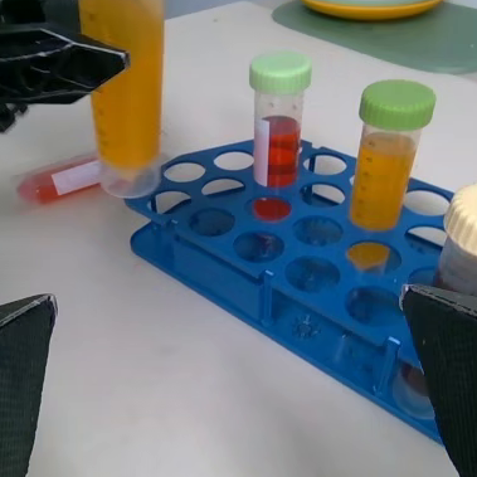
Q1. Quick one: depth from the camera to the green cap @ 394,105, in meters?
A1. 0.231 m.

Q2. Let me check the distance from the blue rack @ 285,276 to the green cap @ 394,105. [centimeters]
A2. Approximately 9.6 cm.

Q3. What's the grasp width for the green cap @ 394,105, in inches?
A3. 1.3 in or so.

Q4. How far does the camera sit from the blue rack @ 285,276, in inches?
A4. Close to 10.0 in.

